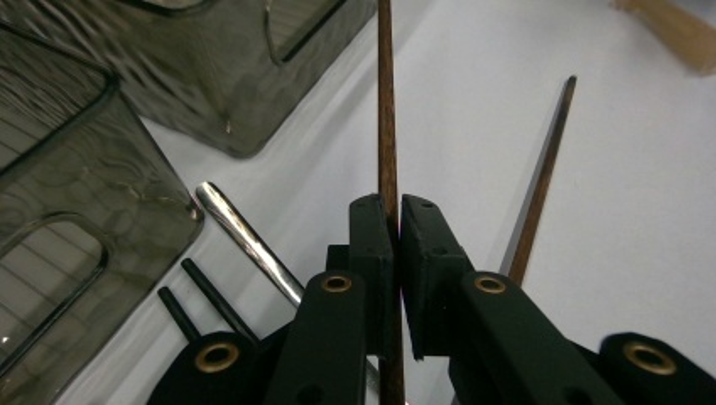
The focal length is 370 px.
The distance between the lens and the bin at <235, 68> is 5.6 inches.
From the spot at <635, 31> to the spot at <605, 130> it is 3.9 inches.
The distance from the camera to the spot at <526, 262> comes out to 6.1 inches.
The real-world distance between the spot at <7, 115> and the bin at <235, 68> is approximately 5.8 inches.
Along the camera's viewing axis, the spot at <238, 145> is 6.8 inches out.
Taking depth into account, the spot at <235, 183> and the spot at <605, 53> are 9.2 inches apart.
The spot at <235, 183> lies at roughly 6.9 inches from the camera.
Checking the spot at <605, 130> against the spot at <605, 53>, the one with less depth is the spot at <605, 130>.
